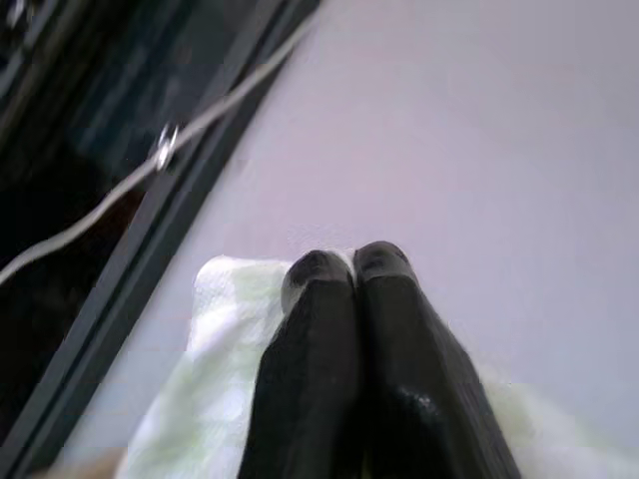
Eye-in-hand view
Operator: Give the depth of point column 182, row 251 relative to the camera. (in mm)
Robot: 687 millimeters
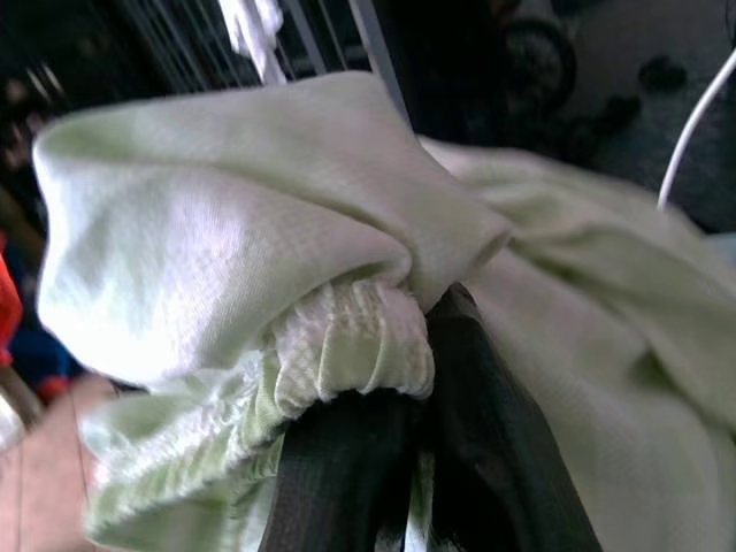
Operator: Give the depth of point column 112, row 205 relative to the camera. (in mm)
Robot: 66 millimeters
